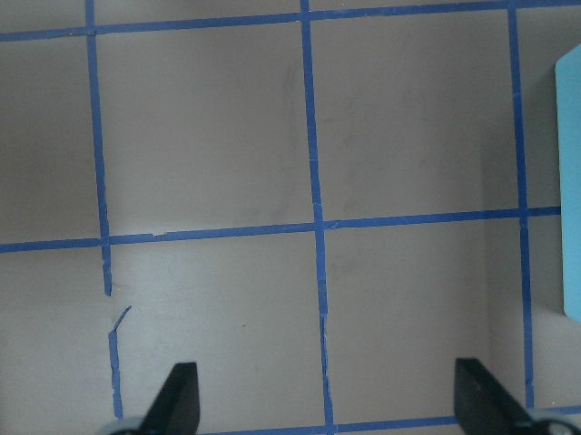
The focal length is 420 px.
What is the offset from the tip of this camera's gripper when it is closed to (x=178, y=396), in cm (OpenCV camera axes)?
(-4.5, -0.6, -3.8)

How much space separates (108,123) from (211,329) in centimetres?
26.4

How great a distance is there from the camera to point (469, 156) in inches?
19.14

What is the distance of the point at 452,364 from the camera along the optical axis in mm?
495

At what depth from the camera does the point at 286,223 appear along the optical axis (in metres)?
0.49

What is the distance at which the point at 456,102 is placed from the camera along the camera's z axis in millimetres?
484

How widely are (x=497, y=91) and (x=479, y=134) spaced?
2.08 inches

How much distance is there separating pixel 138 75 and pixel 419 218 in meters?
0.36

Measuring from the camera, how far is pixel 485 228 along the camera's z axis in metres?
0.49

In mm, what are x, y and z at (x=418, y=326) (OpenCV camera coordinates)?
(147, 128, 493)

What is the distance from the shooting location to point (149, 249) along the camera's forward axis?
487mm

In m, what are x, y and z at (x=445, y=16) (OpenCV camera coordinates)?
(0.174, -0.229, 0.480)

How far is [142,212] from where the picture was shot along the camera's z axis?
0.49 metres

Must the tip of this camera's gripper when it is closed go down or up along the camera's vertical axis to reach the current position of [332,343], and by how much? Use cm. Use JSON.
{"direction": "down", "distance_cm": 9.0}

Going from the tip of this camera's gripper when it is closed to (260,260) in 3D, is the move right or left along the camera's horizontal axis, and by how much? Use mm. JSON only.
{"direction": "left", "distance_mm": 49}

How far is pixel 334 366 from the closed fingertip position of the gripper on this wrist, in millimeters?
355

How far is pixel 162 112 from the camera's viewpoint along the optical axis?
1.579ft

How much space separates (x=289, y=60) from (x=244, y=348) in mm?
336

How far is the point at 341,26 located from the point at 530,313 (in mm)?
398

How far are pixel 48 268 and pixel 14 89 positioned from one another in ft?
0.69

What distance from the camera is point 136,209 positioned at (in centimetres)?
48.5

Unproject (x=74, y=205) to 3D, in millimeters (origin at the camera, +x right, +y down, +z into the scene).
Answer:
(-250, -14, 485)
